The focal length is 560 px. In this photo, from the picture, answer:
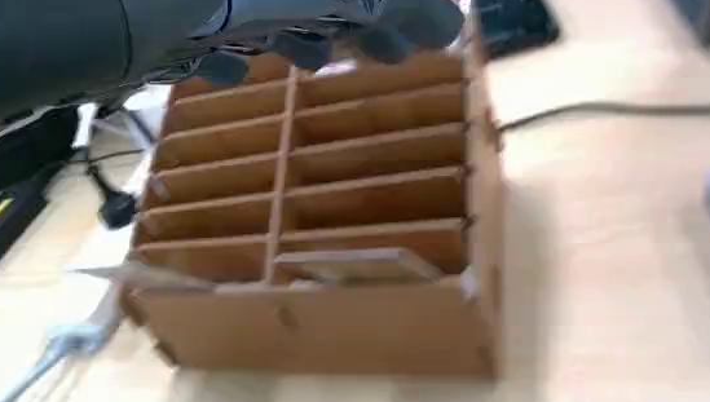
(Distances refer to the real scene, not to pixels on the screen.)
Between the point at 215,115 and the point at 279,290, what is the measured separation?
0.124 meters

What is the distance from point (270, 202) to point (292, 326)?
0.204 ft

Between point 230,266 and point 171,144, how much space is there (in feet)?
0.293

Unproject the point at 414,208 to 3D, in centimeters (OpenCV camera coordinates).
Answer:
(2.8, 0.4, 26.8)

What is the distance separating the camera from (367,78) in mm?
293

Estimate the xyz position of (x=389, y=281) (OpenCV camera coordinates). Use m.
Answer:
(0.014, 0.034, 0.234)

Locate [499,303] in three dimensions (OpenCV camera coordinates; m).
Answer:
(0.074, 0.053, 0.292)

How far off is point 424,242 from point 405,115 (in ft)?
0.249

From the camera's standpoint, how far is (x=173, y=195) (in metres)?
0.313

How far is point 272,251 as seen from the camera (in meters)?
0.257

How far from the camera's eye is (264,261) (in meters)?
0.265

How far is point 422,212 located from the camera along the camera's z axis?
26.8cm

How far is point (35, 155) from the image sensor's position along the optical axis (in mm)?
628

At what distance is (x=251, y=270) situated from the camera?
10.90 inches

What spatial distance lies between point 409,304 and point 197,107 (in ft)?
0.569

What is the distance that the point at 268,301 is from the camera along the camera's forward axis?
260 mm

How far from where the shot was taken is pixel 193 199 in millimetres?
311
